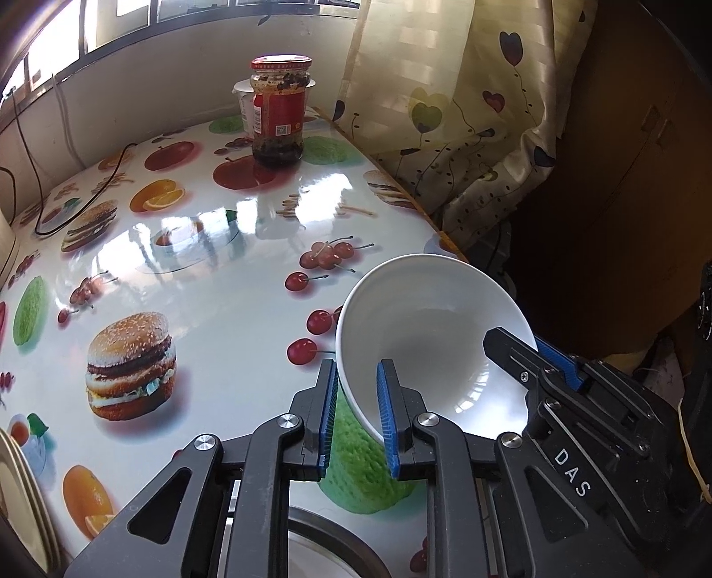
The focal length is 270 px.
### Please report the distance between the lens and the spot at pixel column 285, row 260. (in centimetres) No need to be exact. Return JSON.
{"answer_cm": 22}

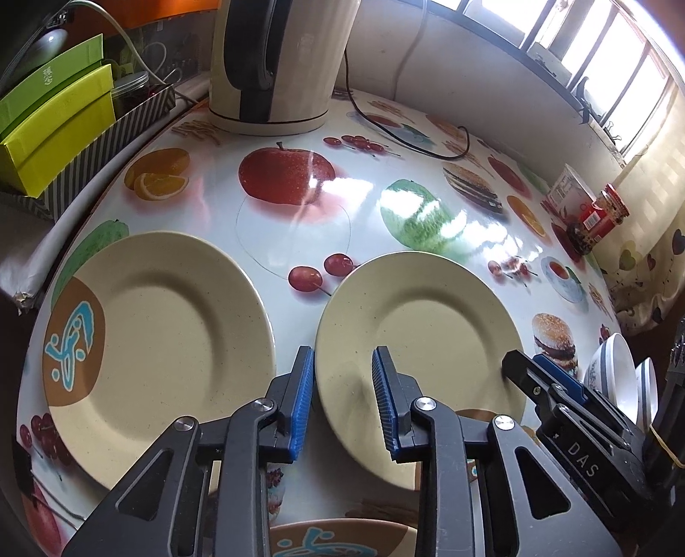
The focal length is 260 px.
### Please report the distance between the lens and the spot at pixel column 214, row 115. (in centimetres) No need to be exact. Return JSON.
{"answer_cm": 21}

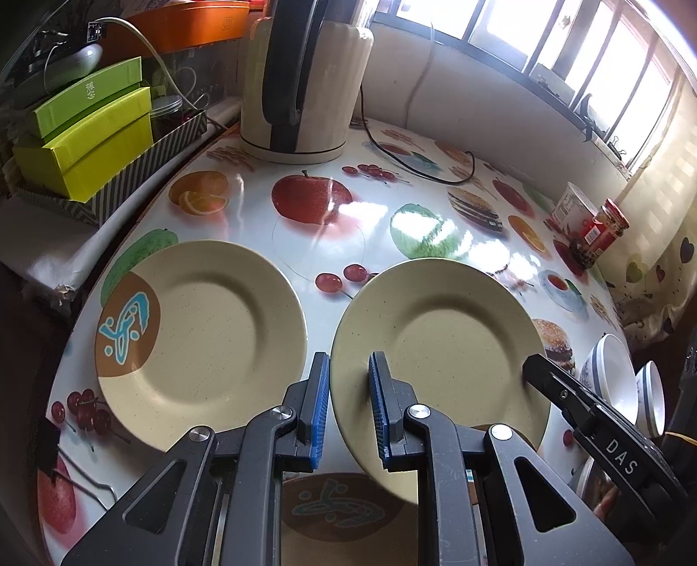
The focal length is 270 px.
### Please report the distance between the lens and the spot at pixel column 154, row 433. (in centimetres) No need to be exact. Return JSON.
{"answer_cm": 10}

